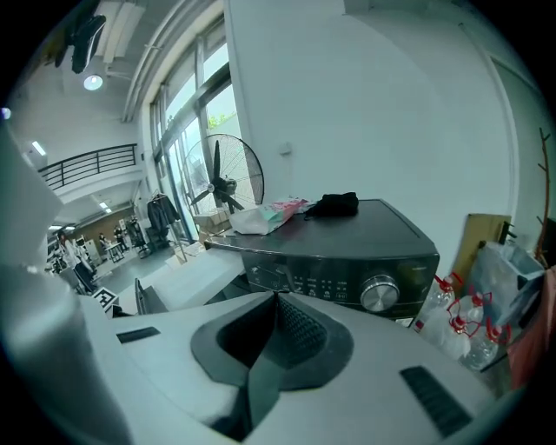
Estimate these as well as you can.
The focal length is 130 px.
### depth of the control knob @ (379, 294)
Estimated at 15.9 centimeters.

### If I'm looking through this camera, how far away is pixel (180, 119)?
Roughly 173.7 centimeters.

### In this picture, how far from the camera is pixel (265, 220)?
The camera is 35.0 centimeters from pixel (265, 220).

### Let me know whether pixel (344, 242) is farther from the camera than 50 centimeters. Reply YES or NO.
NO

